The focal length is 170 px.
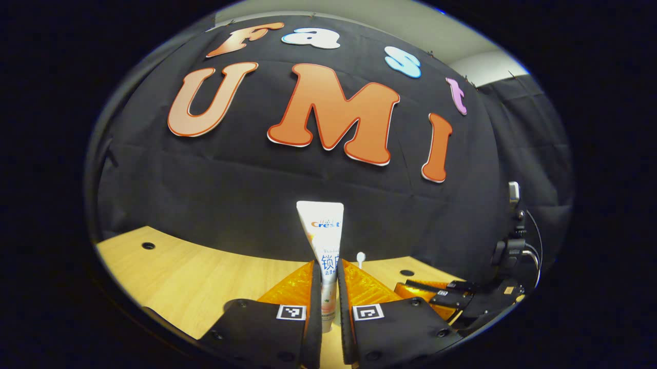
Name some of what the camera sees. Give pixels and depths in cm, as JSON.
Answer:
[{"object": "toothpaste", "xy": [323, 256], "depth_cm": 12.7}]

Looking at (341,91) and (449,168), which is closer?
(341,91)

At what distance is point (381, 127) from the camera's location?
48.1cm

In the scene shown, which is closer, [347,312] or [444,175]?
[347,312]

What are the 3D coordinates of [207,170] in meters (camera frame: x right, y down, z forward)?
(-0.347, -0.066, 0.374)

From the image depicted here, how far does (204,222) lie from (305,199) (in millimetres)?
334

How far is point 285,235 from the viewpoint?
0.47m

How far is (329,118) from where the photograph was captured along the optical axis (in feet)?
1.43

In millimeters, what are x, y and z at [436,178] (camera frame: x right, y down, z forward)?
(447, -57, 577)

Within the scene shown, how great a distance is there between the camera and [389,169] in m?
0.51

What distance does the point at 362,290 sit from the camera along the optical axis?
8.7 centimetres

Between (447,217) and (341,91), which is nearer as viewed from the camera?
(341,91)

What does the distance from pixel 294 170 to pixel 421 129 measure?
1.641 feet

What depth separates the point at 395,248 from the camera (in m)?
0.57

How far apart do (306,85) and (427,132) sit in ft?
1.61

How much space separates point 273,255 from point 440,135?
0.84 metres

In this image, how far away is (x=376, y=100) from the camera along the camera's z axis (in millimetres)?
459

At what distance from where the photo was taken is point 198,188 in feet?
1.23
